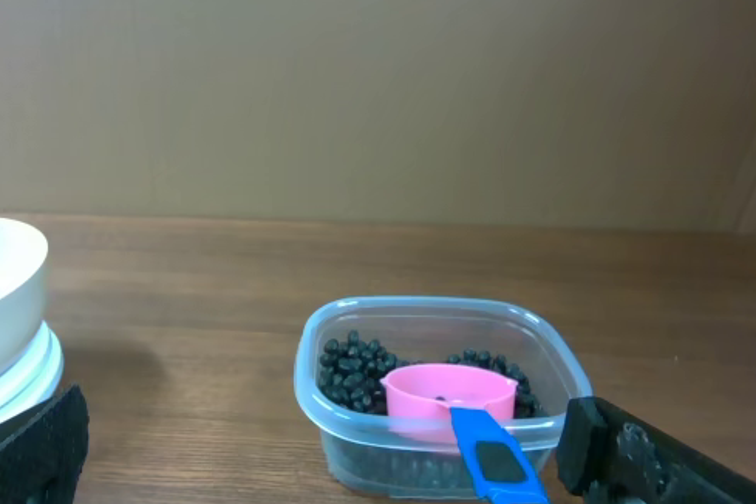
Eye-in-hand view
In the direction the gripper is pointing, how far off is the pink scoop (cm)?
13.2 cm.

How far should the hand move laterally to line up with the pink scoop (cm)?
Right by 4.8 cm.

